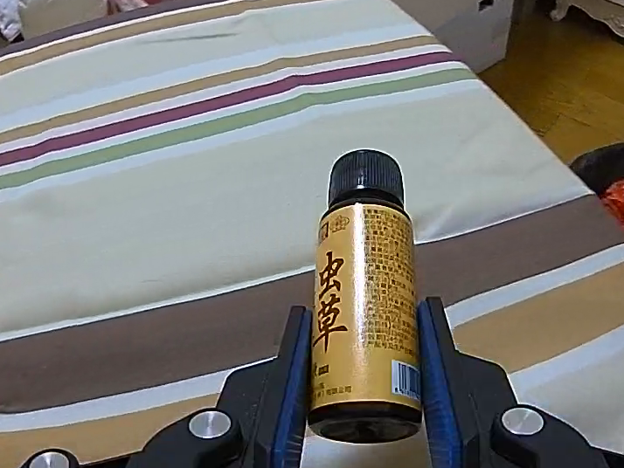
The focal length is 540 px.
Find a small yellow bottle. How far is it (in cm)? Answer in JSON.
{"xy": [364, 286], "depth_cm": 10.9}
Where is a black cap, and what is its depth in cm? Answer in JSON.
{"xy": [368, 172], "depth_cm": 13.2}
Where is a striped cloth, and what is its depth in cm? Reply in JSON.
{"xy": [48, 255], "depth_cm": 18.9}
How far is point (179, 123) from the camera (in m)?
0.251
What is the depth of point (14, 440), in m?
0.132
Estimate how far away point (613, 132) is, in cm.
129.5
